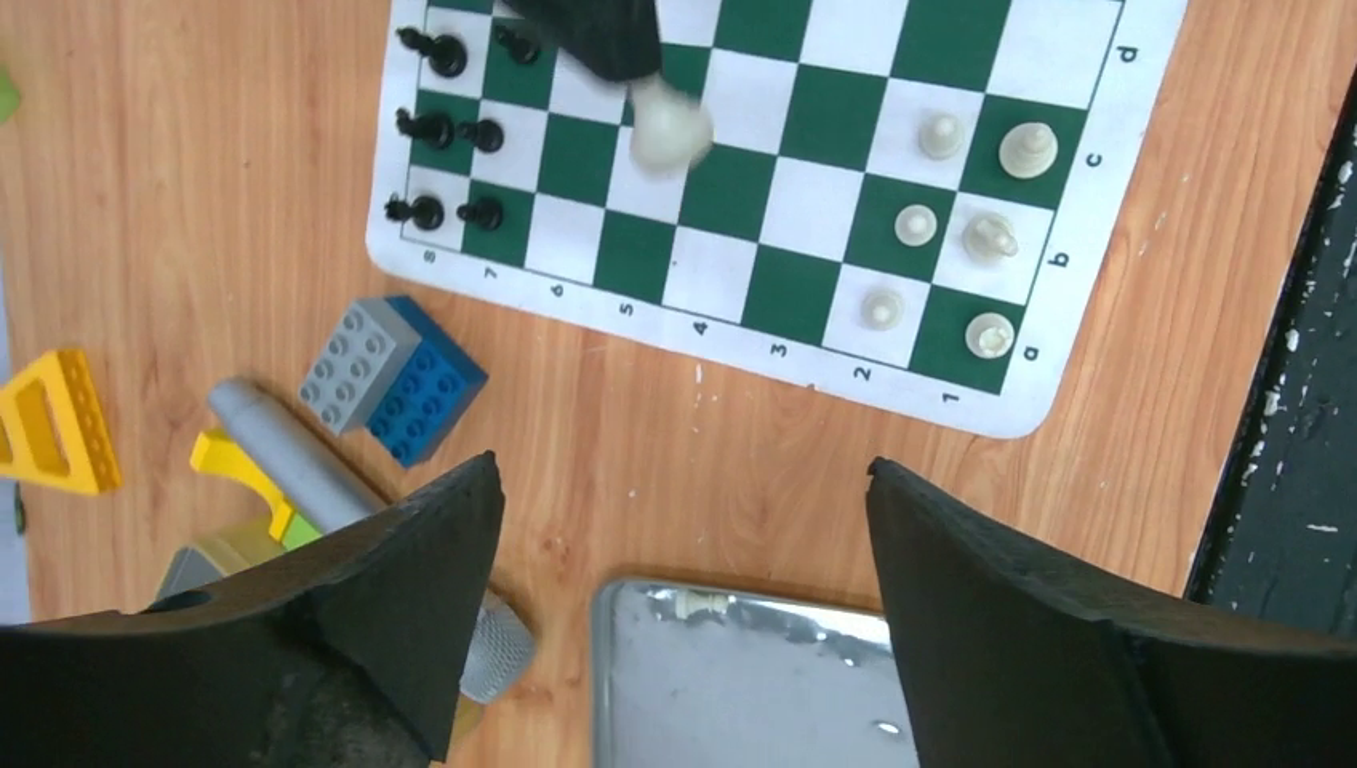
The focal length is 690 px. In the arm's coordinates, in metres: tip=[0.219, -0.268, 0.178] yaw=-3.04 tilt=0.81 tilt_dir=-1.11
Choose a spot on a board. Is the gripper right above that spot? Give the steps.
Board: pixel (719, 263)
Going straight down, the gripper lands at: (815, 379)
Error right in the picture: about -0.044 m
Error up in the picture: about 0.050 m
Picture right, in the arm's axes = (cos(yaw), sin(yaw)) = (cos(-3.04), sin(-3.04)) = (-0.995, -0.101)
Picture up, in the arm's axes = (-sin(yaw), cos(yaw)) = (0.101, -0.995)
Move = error right * picture right + error up * picture up = -0.044 * (-0.995, -0.101) + 0.050 * (0.101, -0.995) = (0.049, -0.045) m
Target = tip + move = (0.219, -0.268) + (0.049, -0.045) = (0.268, -0.313) m
Length of the move = sqrt(0.049^2 + (-0.045)^2) = 0.067 m
Lined up (within 0.02 m)? 0.067 >= 0.02, so no
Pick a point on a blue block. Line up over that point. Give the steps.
Blue block: pixel (426, 400)
Going straight down, the gripper lands at: (815, 379)
Error right in the picture: about -0.189 m
Error up in the picture: about -0.018 m
Picture right, in the arm's axes = (cos(yaw), sin(yaw)) = (cos(-3.04), sin(-3.04)) = (-0.995, -0.101)
Picture up, in the arm's axes = (-sin(yaw), cos(yaw)) = (0.101, -0.995)
Move = error right * picture right + error up * picture up = -0.189 * (-0.995, -0.101) + (-0.018) * (0.101, -0.995) = (0.186, 0.037) m
Target = tip + move = (0.219, -0.268) + (0.186, 0.037) = (0.405, -0.231) m
Length of the move = sqrt(0.186^2 + 0.037^2) = 0.190 m
Lined up to begin with (within 0.02 m)? 0.190 >= 0.02, so no
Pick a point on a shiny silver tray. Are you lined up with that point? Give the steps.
Shiny silver tray: pixel (746, 680)
Going straight down, the gripper lands at: (815, 379)
Error right in the picture: about -0.028 m
Error up in the picture: about -0.150 m
Picture right, in the arm's axes = (cos(yaw), sin(yaw)) = (cos(-3.04), sin(-3.04)) = (-0.995, -0.101)
Picture up, in the arm's axes = (-sin(yaw), cos(yaw)) = (0.101, -0.995)
Move = error right * picture right + error up * picture up = -0.028 * (-0.995, -0.101) + (-0.150) * (0.101, -0.995) = (0.013, 0.152) m
Target = tip + move = (0.219, -0.268) + (0.013, 0.152) = (0.232, -0.116) m
Length of the move = sqrt(0.013^2 + 0.152^2) = 0.153 m
Lined up (within 0.02 m)? 0.153 >= 0.02, so no
